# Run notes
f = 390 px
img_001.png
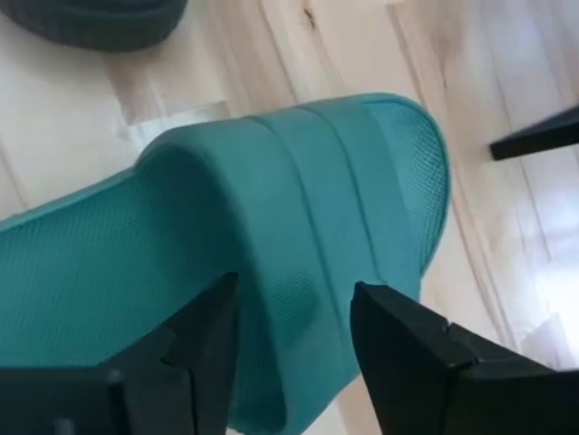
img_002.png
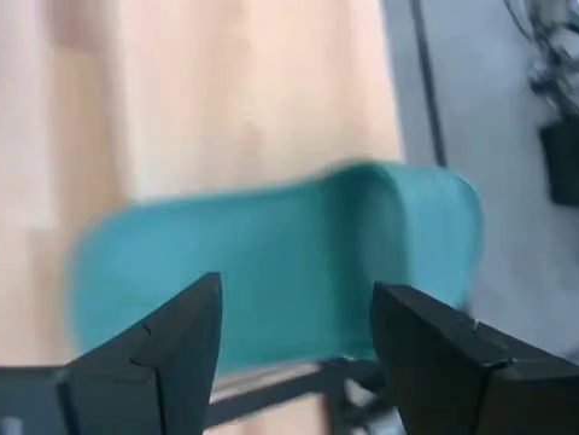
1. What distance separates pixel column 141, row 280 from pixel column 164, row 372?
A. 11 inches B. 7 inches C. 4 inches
C
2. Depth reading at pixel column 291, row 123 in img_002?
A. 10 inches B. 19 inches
A
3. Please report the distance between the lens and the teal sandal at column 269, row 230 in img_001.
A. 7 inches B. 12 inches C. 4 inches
C
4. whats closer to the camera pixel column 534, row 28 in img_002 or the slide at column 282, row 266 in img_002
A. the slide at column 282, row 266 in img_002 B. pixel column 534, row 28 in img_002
A
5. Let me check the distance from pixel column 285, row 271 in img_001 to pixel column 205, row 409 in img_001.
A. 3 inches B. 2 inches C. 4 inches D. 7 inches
B
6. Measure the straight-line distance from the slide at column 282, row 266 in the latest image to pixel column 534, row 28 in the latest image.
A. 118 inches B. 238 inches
A
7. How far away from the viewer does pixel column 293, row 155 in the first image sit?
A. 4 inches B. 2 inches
A
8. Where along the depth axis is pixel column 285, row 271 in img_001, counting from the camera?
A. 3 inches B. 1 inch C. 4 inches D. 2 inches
C
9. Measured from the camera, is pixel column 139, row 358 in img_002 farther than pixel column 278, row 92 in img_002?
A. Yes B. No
B
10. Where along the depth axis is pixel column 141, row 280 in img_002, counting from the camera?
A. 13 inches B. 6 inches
B
